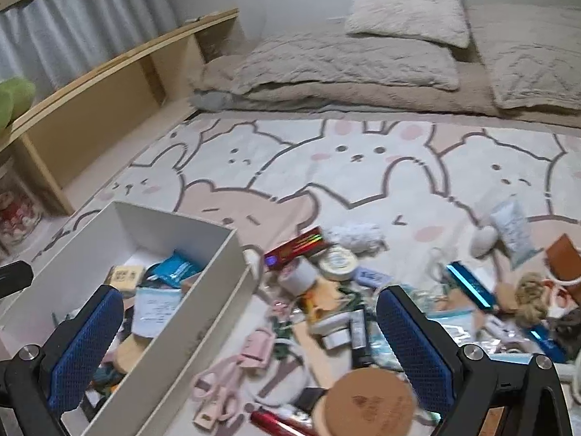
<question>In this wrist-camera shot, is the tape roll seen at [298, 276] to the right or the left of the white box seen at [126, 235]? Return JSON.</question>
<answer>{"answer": "right"}</answer>
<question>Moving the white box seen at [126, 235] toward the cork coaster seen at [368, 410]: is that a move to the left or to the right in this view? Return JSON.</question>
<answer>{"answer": "right"}</answer>
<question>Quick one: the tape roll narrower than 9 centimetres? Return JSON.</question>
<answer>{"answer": true}</answer>
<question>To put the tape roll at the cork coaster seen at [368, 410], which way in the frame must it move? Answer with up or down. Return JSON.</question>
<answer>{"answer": "down"}</answer>
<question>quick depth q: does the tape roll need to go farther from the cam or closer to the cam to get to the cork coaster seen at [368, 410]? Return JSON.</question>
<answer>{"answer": "closer"}</answer>
